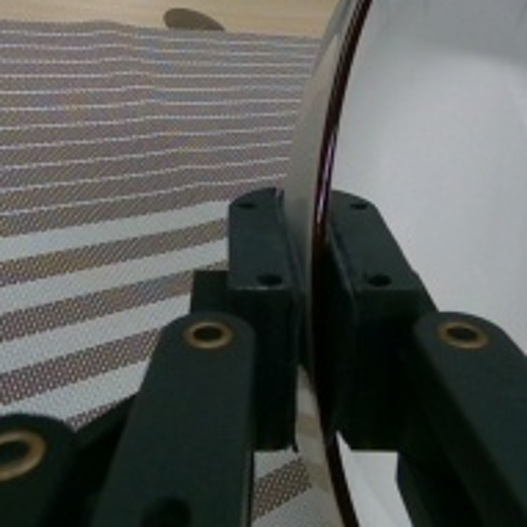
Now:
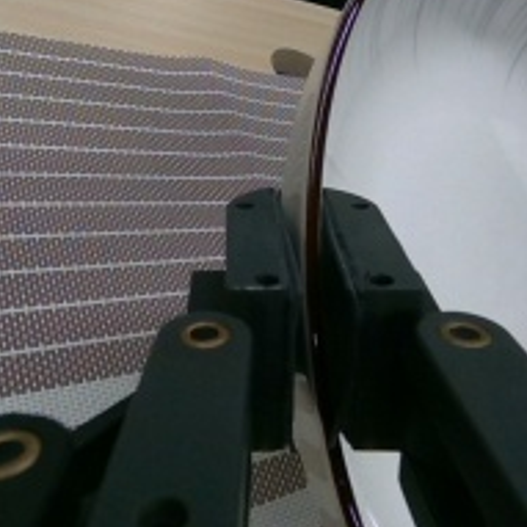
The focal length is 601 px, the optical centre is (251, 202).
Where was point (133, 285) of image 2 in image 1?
[53, 184]
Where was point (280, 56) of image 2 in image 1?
[172, 14]
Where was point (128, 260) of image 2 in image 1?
[47, 168]
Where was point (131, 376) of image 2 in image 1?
[54, 242]
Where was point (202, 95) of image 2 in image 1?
[104, 49]
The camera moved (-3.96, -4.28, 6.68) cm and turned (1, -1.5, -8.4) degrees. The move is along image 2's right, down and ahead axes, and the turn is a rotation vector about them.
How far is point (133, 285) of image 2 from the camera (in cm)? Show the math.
Same point in image 1: (53, 184)
Lens distortion: small
Without the rotation = (53, 184) rotated by (-1, 1.5, 8.4) degrees = (74, 167)
Disparity in y = 167 - 285 = -118 px
Pixels from centre = 167 - 202 = -35 px
Depth = (focal length * move down - pixels from centre * move ahead) / disparity = (601 * (-4.28) - (-35) * 6.68) / (-118) = (-2572.28 - (-233.8)) / (-118) = -2338.48 / (-118) = 19.8 cm
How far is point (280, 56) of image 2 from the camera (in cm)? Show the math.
Same point in image 1: (172, 14)
Lens distortion: small
Without the rotation = (172, 14) rotated by (-1, 1.5, 8.4) degrees = (216, 18)
Disparity in x = 216 - 280 = -64 px
Pixels from centre = 216 - 251 = -35 px
Depth = (focal length * move right - pixels from centre * move ahead) / disparity = (601 * (-3.96) - (-35) * 6.68) / (-64) = (-2379.96 - (-233.8)) / (-64) = -2146.16 / (-64) = 33.5 cm
